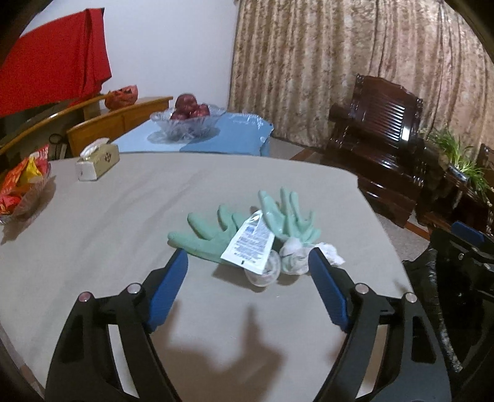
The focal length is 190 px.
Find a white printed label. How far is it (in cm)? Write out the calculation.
Location: (249, 247)
Opposite edges: (236, 232), (271, 247)
Apparent size = sqrt((271 - 236)^2 + (247 - 232)^2) = 38 px
Real size ≈ 4.5 cm
Depth = focal length * real size / apparent size = 190 * 4.5 / 38 = 22.5 cm
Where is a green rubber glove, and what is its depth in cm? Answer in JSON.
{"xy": [211, 240], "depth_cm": 24.2}
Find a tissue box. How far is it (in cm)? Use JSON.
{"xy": [90, 168], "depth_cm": 34.4}
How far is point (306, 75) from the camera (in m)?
1.67
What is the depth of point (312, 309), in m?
0.19
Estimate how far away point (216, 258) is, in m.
0.22
